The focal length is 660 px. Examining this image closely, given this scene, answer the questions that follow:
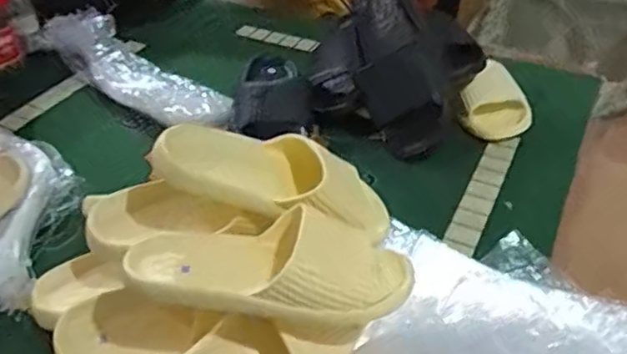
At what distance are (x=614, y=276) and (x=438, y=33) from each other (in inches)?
15.10

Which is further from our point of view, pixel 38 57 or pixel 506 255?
pixel 38 57

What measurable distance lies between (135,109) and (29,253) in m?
0.314

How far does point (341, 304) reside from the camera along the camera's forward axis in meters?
0.531

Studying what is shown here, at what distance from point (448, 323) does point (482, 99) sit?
1.290 ft

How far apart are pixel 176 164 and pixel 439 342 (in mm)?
290

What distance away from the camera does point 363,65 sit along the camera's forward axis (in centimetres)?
91.4

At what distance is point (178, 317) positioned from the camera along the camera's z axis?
0.621m

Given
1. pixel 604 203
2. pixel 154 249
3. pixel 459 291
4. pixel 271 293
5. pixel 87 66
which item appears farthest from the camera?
pixel 87 66

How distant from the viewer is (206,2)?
1.256m

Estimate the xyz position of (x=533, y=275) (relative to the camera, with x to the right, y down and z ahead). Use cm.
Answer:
(21.6, 9.7, 64.4)

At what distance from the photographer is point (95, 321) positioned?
24.42 inches

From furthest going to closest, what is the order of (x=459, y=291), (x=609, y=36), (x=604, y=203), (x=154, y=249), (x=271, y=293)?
(x=609, y=36)
(x=604, y=203)
(x=459, y=291)
(x=154, y=249)
(x=271, y=293)

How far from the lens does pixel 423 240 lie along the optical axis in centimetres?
66.1

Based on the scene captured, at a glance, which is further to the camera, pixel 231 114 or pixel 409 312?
pixel 231 114

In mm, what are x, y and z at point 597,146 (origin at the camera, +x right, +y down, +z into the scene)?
(379, -41, 875)

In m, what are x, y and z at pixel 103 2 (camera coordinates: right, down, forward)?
(-0.359, -0.297, 1.123)

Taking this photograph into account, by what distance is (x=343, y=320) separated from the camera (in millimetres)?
537

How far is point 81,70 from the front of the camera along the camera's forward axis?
39.45 inches

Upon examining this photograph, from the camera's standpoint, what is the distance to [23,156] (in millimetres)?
817

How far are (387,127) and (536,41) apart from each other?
0.699 m

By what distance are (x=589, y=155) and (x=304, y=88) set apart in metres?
0.391

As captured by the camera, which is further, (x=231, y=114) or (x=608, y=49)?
(x=608, y=49)
